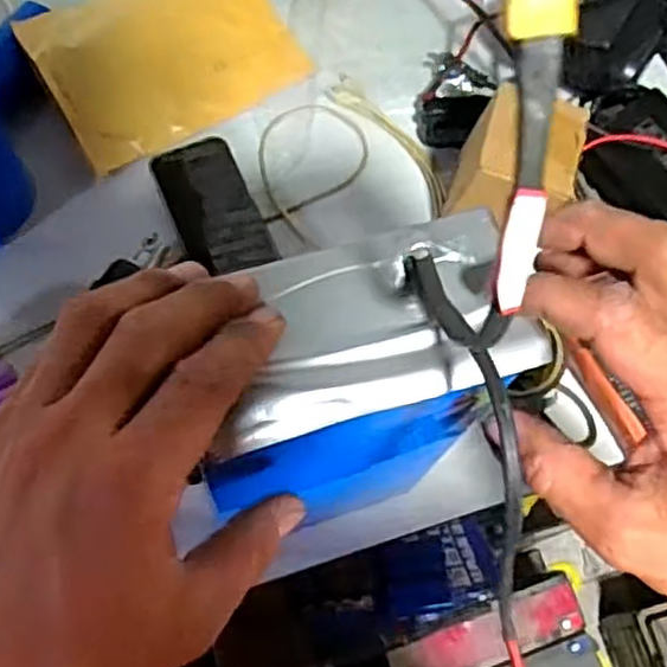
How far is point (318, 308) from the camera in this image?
1.092 feet

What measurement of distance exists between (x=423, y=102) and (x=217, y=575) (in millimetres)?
632

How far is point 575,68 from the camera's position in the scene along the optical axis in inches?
29.72

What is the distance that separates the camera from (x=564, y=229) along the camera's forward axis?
12.39 inches

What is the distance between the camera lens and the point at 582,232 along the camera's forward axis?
0.31 meters

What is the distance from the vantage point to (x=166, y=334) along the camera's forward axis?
0.907 feet

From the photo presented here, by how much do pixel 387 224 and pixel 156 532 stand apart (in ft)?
1.79

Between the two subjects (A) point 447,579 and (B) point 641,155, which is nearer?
(B) point 641,155

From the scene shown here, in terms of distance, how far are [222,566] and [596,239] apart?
186mm

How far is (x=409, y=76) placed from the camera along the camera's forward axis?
0.82 meters

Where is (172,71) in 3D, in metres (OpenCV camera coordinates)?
(-0.163, -0.264, 0.789)

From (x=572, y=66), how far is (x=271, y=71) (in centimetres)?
30.1

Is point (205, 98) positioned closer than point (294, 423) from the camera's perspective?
No

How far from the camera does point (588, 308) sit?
11.28 inches

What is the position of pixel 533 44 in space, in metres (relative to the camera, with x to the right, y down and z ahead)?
(0.047, -0.068, 0.189)

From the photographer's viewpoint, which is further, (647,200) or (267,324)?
(647,200)

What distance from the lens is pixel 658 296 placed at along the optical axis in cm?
29.8

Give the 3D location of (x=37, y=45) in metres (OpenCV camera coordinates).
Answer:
(-0.281, -0.273, 0.735)

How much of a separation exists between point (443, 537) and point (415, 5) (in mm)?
569

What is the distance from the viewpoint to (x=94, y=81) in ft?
2.46

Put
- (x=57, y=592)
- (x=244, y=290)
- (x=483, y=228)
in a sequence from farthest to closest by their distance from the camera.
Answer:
(x=483, y=228) → (x=244, y=290) → (x=57, y=592)

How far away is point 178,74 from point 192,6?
0.266 ft

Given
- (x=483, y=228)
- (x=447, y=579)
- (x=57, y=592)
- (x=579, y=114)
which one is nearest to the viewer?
(x=57, y=592)
